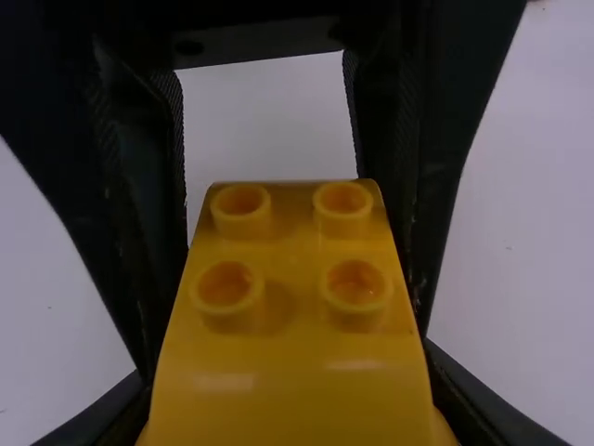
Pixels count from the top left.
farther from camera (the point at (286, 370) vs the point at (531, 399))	The point at (531, 399)
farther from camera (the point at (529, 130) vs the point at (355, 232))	The point at (529, 130)
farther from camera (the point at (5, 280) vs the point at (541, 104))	The point at (541, 104)
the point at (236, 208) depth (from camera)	69 millimeters
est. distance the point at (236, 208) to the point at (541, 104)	209 millimeters
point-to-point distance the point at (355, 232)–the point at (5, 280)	126 millimeters
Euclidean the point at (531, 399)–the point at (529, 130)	141 millimeters
